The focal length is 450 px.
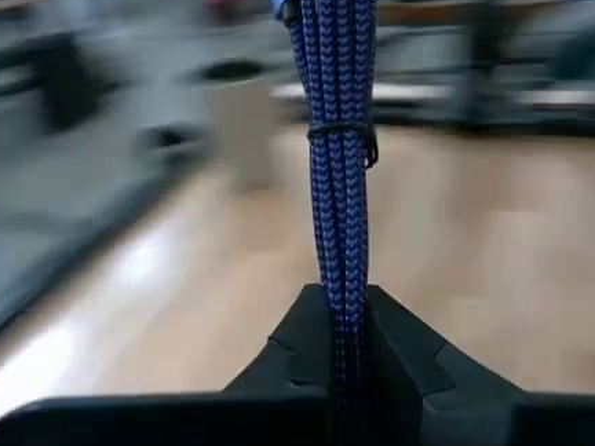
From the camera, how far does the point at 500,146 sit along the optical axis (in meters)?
0.611

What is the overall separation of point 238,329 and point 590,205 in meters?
0.398

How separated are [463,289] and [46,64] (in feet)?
11.766

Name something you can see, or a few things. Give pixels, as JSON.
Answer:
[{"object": "thin tie", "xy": [342, 130]}]

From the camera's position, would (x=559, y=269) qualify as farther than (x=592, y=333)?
Yes

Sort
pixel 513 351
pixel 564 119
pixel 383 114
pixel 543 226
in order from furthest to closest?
pixel 383 114 > pixel 564 119 > pixel 543 226 > pixel 513 351

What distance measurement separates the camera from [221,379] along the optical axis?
346 mm

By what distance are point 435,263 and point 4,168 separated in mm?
3263

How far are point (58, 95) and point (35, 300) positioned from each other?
11.045 feet

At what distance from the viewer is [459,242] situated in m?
0.449

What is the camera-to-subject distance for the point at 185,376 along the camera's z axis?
35.3 centimetres

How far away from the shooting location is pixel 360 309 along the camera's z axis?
9.1cm

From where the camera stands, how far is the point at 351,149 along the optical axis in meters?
0.095

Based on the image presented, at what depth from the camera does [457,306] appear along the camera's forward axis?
37.8 centimetres

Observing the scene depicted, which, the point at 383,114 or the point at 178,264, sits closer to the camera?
the point at 178,264

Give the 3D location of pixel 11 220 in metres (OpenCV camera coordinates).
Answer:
(-1.490, -0.011, 2.373)

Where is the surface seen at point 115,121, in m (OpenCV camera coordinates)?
(-1.394, -0.775, 3.479)

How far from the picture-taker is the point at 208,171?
25.30 inches
